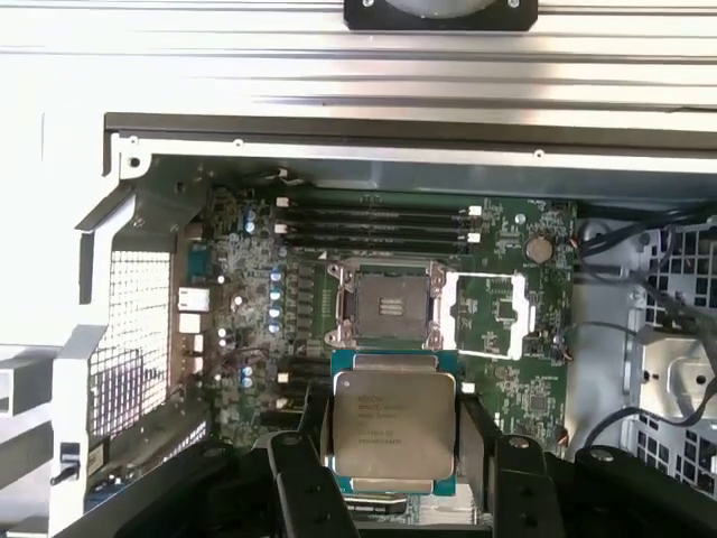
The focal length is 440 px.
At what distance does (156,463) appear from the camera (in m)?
0.272

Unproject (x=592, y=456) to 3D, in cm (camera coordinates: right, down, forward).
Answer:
(5.7, 4.4, 10.7)

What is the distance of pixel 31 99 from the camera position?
0.384 metres

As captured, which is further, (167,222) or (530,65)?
(530,65)

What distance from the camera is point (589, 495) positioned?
0.345 ft

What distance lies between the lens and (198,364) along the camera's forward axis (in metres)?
0.347

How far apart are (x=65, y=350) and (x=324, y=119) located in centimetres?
16.7

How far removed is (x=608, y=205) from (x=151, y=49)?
0.408 metres

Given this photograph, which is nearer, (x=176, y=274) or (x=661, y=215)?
(x=176, y=274)

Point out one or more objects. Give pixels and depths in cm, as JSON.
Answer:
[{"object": "cpu", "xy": [393, 423], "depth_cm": 15.7}]

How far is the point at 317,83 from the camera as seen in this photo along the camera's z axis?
372 mm

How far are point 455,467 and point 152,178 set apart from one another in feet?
0.662

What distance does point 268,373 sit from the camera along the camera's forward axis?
1.172ft

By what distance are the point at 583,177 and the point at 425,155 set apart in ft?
0.416

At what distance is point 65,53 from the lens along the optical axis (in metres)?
0.381

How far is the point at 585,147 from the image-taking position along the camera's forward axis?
20.0cm

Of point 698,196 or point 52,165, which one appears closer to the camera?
point 52,165

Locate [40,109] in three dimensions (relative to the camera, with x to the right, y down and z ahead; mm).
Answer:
(-152, -79, 208)
